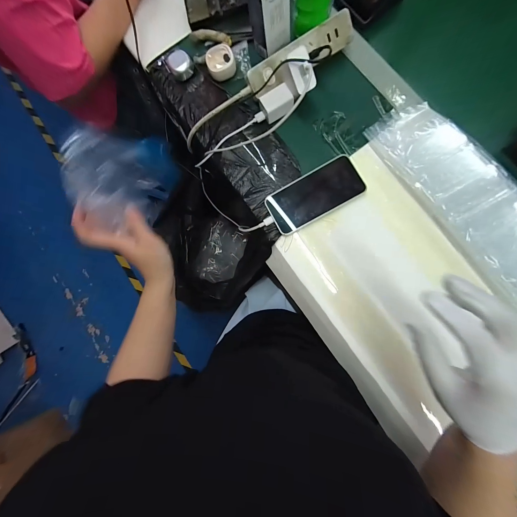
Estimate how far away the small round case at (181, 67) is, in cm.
43.1
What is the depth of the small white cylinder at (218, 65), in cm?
42.2
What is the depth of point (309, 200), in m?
0.387
